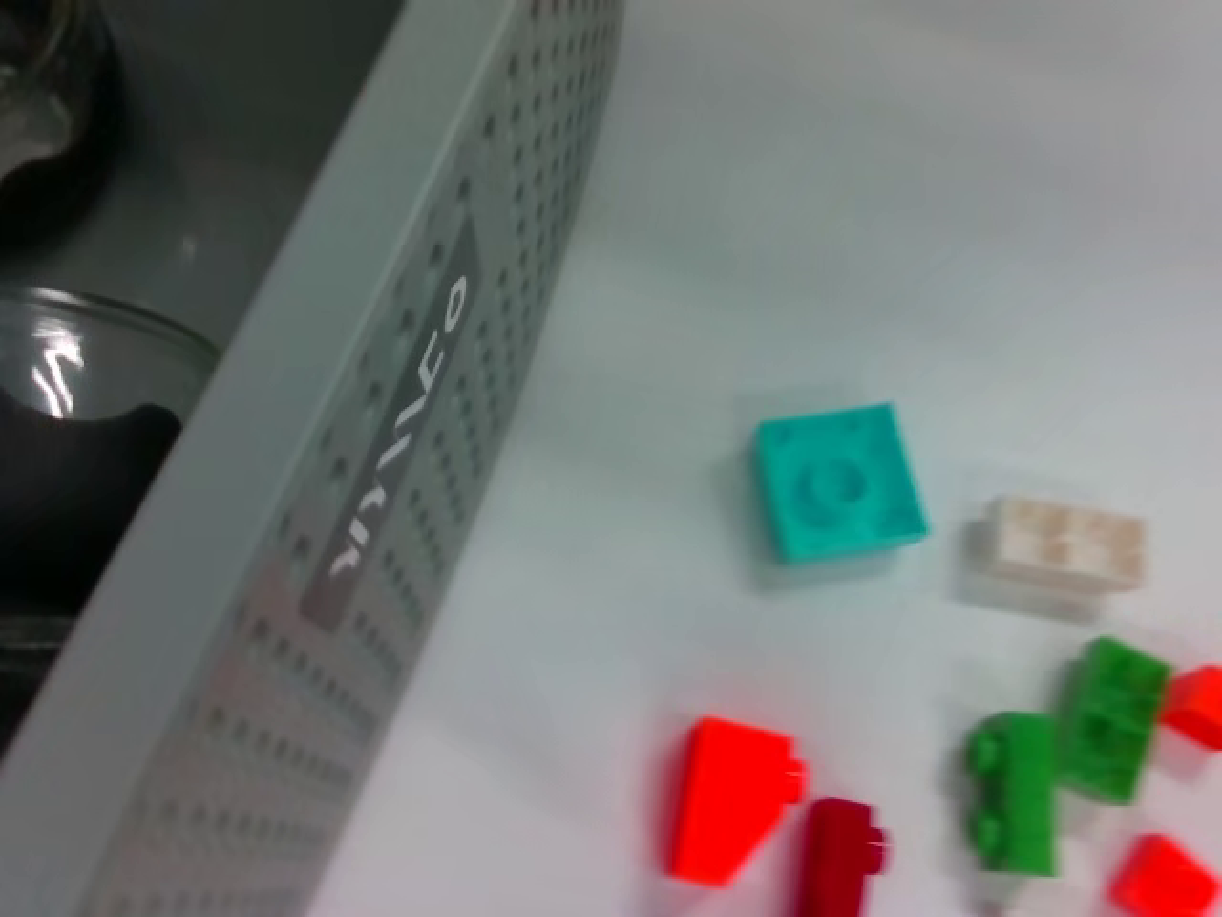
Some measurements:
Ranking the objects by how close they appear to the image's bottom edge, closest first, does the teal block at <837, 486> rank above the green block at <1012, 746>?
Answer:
no
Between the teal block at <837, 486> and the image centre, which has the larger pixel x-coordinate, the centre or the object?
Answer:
the object
